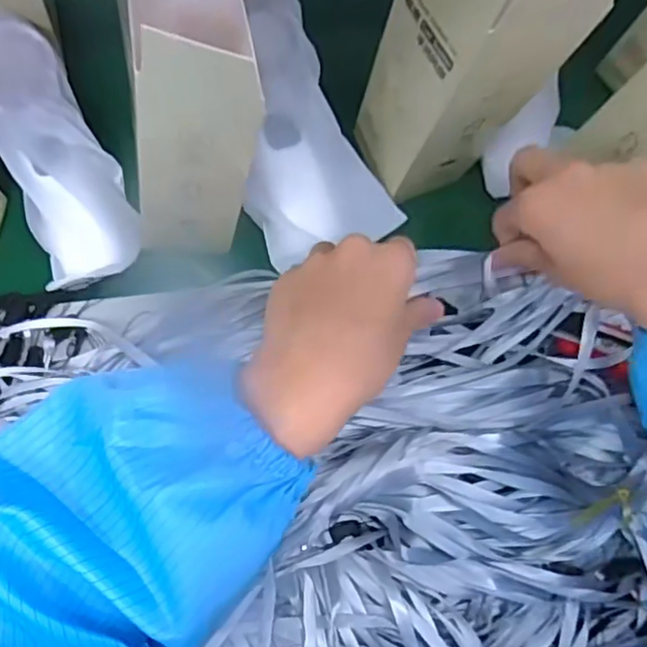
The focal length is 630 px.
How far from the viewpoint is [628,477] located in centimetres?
43.4

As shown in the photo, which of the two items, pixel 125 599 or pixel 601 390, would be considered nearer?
pixel 125 599

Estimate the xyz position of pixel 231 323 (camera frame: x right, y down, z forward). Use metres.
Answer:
(-0.060, 0.003, 0.405)

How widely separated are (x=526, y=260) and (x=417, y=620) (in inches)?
9.42

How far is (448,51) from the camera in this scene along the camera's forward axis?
1.217 feet

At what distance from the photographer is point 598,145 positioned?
0.462 m

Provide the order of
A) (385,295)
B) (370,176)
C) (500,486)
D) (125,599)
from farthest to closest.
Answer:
(370,176) → (500,486) → (385,295) → (125,599)

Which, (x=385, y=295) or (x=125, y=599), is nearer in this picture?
(x=125, y=599)

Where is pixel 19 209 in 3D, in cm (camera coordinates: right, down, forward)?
(-21.1, -7.6, 43.9)

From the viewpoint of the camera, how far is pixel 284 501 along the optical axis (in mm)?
281

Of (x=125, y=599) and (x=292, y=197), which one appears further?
(x=292, y=197)

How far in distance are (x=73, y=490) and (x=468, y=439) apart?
23.2 cm

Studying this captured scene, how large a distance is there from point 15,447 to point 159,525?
0.094 metres

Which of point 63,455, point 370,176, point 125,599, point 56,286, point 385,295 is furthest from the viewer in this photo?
point 370,176

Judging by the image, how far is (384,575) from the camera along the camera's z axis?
0.374 m

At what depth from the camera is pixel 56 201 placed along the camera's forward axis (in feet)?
1.378

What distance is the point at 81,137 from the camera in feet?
1.414

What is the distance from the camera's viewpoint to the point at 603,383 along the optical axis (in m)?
0.439

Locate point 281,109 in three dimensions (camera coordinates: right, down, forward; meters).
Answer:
(-0.032, -0.134, 0.454)

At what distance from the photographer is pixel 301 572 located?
0.369m

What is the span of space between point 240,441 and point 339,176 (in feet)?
0.826

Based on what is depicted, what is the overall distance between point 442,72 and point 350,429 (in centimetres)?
20.2

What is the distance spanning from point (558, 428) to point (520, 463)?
0.246 feet
